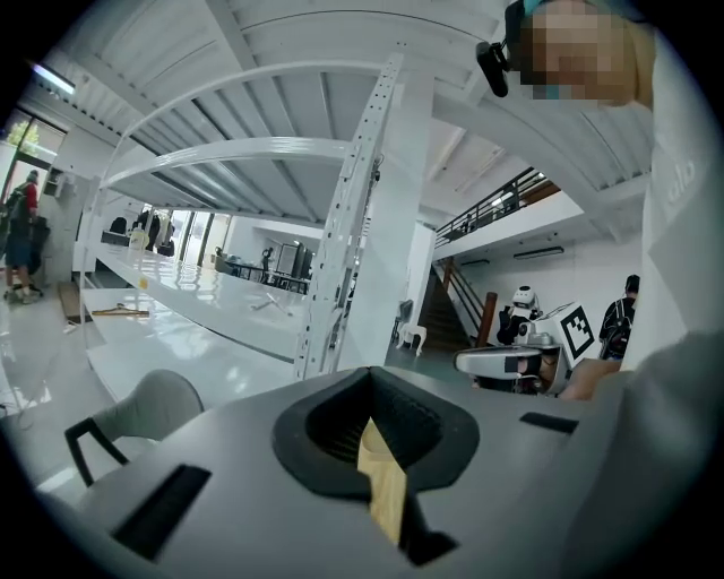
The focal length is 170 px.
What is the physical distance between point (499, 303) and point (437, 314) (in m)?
1.82

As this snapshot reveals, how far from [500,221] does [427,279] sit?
7.435 feet

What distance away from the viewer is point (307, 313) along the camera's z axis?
31.6 centimetres

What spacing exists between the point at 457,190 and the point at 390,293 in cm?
760.3

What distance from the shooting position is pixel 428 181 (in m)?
6.06

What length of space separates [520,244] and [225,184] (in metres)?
5.07

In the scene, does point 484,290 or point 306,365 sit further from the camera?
point 484,290

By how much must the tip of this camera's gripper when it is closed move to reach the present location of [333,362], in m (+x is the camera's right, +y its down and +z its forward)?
(-0.166, 0.339, 0.716)

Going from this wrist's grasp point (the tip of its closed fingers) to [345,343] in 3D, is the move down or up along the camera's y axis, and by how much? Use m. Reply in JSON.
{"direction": "down", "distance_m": 0.212}

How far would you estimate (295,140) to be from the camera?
31.3 cm

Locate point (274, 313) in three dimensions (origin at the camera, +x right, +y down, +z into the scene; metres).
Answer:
(-0.241, 0.074, 0.424)

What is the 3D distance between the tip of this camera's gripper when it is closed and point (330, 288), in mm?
225

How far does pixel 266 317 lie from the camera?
377 millimetres

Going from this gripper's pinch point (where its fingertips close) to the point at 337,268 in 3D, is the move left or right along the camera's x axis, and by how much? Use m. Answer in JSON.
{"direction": "left", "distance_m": 0.058}

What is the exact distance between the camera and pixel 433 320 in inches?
143.63

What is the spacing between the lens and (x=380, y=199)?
77.4 cm

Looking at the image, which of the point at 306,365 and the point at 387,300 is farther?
the point at 387,300

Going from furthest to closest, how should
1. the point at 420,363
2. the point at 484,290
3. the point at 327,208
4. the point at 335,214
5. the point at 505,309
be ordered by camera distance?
the point at 484,290, the point at 505,309, the point at 420,363, the point at 327,208, the point at 335,214

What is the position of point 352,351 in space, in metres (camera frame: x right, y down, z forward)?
(-0.054, 0.304, 0.767)

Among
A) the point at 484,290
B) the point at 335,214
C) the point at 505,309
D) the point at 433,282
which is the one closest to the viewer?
the point at 335,214

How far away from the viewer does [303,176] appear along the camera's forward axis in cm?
47.6

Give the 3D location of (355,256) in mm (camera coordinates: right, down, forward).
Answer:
(-42, -154, 854)

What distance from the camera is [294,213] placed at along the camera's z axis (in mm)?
854

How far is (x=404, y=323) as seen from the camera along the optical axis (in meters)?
2.89

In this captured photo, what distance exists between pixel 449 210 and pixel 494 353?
7.38 meters

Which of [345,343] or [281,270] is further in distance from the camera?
[281,270]

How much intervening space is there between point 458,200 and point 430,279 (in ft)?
17.59
